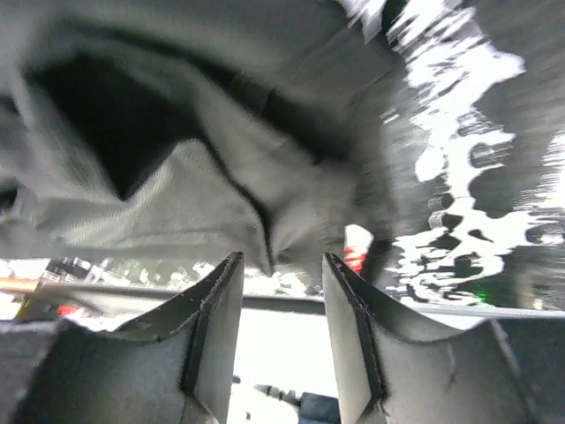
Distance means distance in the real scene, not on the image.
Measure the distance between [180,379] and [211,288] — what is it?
0.040 meters

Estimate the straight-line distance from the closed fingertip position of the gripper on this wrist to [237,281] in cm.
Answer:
2.4

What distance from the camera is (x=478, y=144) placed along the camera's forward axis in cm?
11.8

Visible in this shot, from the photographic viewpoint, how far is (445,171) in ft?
0.433

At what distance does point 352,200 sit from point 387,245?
0.143ft

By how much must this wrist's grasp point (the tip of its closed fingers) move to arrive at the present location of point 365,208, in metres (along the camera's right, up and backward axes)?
(0.039, 0.023, -0.013)

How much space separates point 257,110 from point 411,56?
55 millimetres

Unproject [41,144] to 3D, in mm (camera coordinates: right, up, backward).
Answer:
(-60, 18, -84)

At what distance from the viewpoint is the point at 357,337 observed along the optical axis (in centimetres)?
8.4

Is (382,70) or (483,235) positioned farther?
(483,235)

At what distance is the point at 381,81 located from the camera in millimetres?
106

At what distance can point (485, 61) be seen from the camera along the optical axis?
0.308ft

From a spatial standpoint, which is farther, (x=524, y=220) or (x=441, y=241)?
(x=441, y=241)

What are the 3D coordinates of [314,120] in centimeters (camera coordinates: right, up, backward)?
(1.0, 3.4, -12.5)

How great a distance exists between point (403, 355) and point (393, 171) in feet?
0.326

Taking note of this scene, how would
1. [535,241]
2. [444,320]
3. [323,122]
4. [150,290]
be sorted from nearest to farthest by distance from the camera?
[323,122] → [535,241] → [444,320] → [150,290]

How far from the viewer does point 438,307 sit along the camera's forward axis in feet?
0.789

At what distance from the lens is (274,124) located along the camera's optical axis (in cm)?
13.1

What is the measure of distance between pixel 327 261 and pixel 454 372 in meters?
0.095

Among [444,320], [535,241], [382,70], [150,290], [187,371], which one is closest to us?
[187,371]

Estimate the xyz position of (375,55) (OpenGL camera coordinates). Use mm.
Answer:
(26, 46, -99)

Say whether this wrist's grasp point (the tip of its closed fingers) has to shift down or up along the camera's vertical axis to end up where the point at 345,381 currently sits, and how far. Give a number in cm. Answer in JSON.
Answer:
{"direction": "down", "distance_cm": 2.8}

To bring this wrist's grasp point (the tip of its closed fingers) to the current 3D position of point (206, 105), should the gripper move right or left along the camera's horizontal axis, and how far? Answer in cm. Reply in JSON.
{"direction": "left", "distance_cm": 2.5}

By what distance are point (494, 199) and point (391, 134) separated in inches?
2.11

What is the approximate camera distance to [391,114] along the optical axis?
0.380 ft

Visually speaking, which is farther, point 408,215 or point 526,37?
point 408,215

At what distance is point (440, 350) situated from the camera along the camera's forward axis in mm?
44
